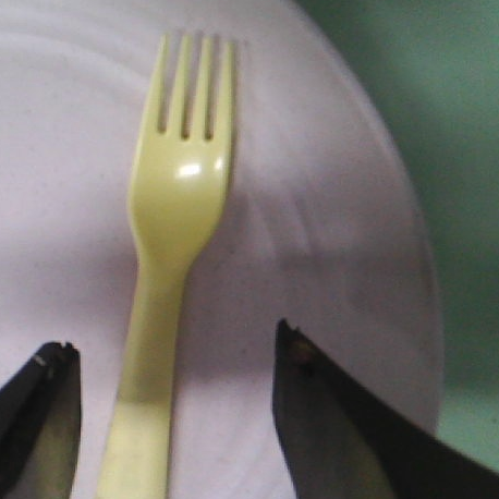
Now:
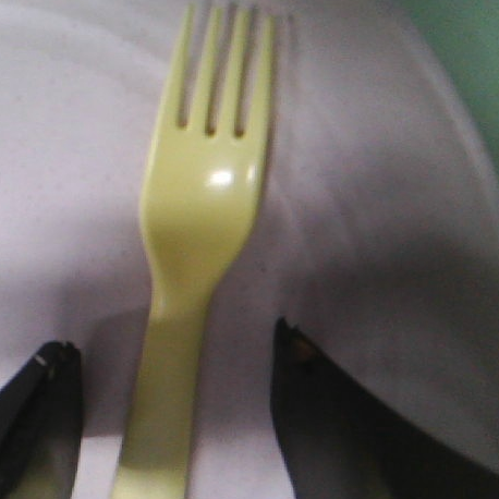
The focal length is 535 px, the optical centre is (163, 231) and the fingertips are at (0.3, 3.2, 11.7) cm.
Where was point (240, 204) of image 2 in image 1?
[211, 196]
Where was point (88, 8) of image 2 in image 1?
[85, 36]
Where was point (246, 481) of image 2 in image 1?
[222, 437]
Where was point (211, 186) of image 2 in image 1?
[187, 182]
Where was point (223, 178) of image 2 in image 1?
[197, 174]
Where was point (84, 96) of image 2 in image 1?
[82, 108]
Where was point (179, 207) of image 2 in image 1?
[159, 198]
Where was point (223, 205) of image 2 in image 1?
[197, 197]
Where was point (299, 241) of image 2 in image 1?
[260, 227]
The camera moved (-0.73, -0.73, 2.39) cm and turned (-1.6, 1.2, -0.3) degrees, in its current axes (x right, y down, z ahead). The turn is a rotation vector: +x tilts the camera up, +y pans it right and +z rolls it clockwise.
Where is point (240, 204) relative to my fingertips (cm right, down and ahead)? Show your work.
In image 1: (211, 196)
Lens distortion: small
Without the rotation = (211, 196) rotated by (1.6, -1.2, 0.3) degrees = (200, 181)
Shift in x = 200 - 240 = -40 px
Pixels from centre = 200 - 163 = 37 px
Depth = (focal length × move right - pixels from centre × move ahead) / shift = (535 × (-0.73) - 37 × 2.39) / (-40) = (-390.55 - 88.43) / (-40) = -478.98 / (-40) = 12.0 cm
Right of the camera = (x - centre x) × depth / focal length = (240 - 163) × 12.0 / 535 = 1.7 cm
Down from the camera = (y - centre y) × depth / focal length = (204 - 231) × 12.0 / 535 = -0.6 cm
Offset = (right, down, depth) - fingertips = (1.7, -0.6, 12.0) - (0.3, 3.2, 11.7) = (1.4, -3.8, 0.3) cm
Between the fingers? no
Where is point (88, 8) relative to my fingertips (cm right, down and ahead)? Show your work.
In image 1: (85, 36)
Lens distortion: small
Without the rotation = (85, 36) rotated by (1.6, -1.2, 0.3) degrees = (74, 18)
Shift in x = 74 - 88 = -14 px
Pixels from centre = 74 - 163 = -89 px
Depth = (focal length × move right - pixels from centre × move ahead) / shift = (535 × (-0.73) - (-89) × 2.39) / (-14) = (-390.55 - (-212.71)) / (-14) = -177.84 / (-14) = 12.7 cm
Right of the camera = (x - centre x) × depth / focal length = (88 - 163) × 12.7 / 535 = -1.8 cm
Down from the camera = (y - centre y) × depth / focal length = (8 - 231) × 12.7 / 535 = -5.3 cm
Offset = (right, down, depth) - fingertips = (-1.8, -5.3, 12.7) - (0.3, 3.2, 11.7) = (-2.1, -8.5, 1.0) cm
Between the fingers? no
